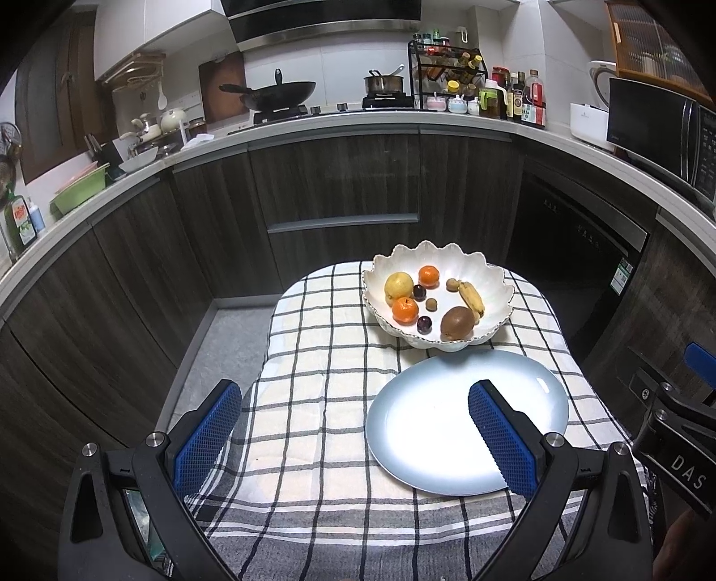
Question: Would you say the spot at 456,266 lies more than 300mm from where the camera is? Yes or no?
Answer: yes

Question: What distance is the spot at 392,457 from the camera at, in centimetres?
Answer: 31.0cm

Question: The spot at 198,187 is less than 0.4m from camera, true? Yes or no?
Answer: no

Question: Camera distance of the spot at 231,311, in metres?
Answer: 1.310m

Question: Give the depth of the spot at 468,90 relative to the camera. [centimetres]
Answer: 88.0cm

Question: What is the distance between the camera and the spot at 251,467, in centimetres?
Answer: 31.1cm

